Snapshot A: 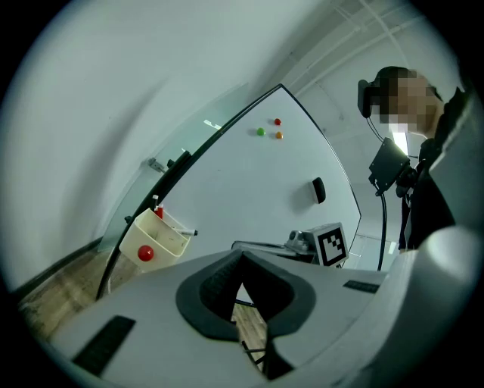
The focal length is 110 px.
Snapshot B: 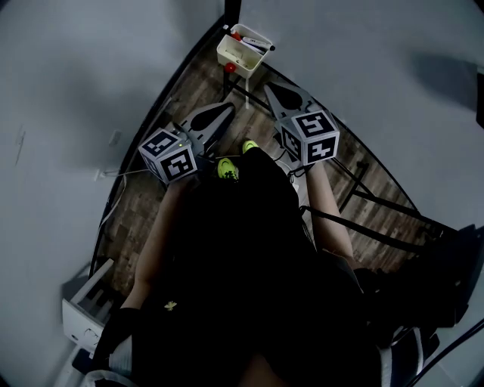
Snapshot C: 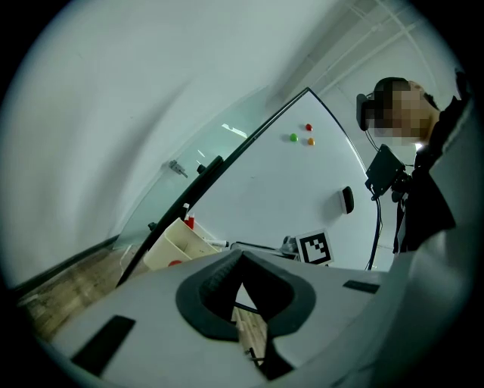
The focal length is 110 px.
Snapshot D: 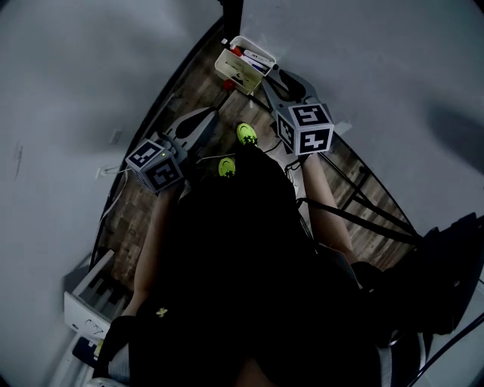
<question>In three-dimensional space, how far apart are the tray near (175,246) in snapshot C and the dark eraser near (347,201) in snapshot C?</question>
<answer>Approx. 574 mm.</answer>
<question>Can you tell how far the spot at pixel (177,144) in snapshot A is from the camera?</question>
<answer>Approx. 910 mm.</answer>
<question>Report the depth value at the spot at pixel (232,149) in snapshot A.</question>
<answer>Approx. 342 mm.</answer>
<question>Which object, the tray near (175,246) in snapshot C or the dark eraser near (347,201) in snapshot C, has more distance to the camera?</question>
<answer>The dark eraser.</answer>
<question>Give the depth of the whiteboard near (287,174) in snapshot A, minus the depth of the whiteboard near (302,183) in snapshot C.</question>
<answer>61 mm.</answer>
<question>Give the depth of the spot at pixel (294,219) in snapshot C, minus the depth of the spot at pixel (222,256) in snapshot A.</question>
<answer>249 mm.</answer>
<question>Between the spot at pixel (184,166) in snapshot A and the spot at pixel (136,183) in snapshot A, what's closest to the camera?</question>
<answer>The spot at pixel (184,166) in snapshot A.</answer>
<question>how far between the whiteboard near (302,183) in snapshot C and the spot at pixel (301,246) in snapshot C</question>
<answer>Approx. 237 mm.</answer>
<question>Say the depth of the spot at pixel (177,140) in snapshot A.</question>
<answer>Approx. 895 mm.</answer>
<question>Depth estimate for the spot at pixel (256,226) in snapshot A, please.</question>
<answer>Approx. 366 mm.</answer>
